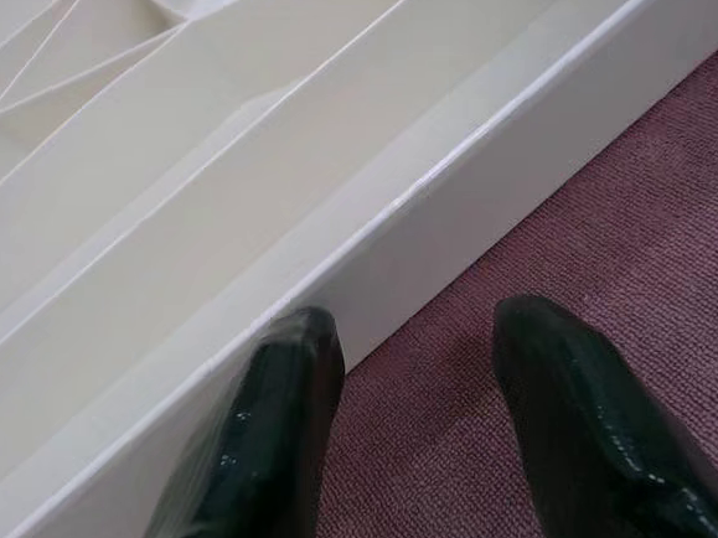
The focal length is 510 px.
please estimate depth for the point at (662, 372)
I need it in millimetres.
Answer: 97
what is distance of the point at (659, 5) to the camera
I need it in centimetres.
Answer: 10.1
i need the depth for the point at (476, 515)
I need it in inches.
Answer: 3.8
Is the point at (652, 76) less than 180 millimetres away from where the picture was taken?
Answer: yes
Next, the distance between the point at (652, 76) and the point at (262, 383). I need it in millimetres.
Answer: 114
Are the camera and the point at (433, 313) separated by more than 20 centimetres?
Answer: no
